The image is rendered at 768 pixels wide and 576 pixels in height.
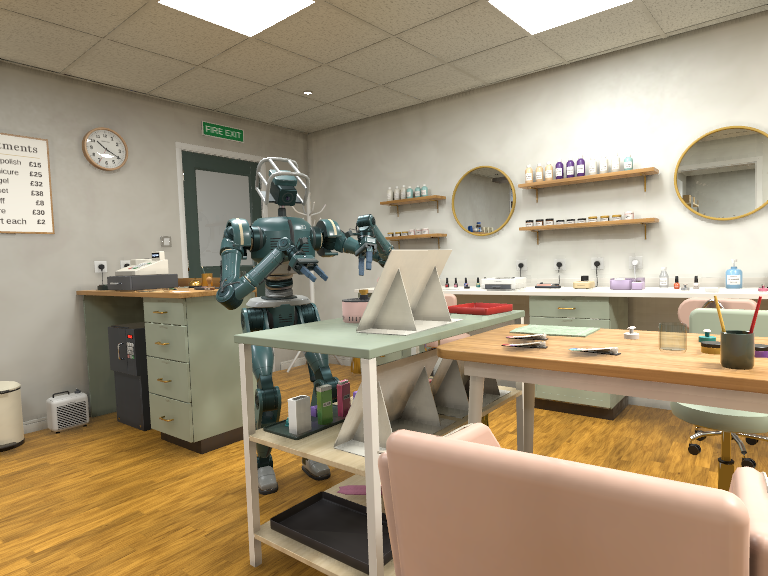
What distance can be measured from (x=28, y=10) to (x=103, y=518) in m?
2.499

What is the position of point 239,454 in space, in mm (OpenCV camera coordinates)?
(-792, 913, 2741)

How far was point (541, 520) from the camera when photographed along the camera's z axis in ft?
2.279

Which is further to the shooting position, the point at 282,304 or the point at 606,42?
the point at 606,42

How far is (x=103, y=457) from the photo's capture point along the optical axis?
276.8 centimetres

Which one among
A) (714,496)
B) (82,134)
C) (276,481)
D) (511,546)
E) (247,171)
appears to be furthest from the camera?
(247,171)

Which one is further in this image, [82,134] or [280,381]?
[280,381]

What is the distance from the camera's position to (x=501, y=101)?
3821mm

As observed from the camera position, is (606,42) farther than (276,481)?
Yes

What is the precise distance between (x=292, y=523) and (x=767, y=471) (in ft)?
7.090

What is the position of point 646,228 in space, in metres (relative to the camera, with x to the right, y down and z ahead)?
(1.713, -0.388, 3.263)

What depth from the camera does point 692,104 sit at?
10.050 feet

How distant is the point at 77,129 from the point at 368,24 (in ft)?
7.122

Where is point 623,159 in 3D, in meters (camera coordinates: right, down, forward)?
(1.591, -0.854, 3.321)

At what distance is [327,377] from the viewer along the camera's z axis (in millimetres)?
2298

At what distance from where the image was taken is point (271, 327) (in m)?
2.354

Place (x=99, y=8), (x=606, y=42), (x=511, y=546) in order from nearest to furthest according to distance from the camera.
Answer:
1. (x=511, y=546)
2. (x=99, y=8)
3. (x=606, y=42)

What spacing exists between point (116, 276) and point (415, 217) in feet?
7.790

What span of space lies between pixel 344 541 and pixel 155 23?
2.754 m

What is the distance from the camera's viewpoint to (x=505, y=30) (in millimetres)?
2958

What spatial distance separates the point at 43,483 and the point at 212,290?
123.2cm

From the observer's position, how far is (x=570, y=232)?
3.565 meters

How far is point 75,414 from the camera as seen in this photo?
326.6 cm
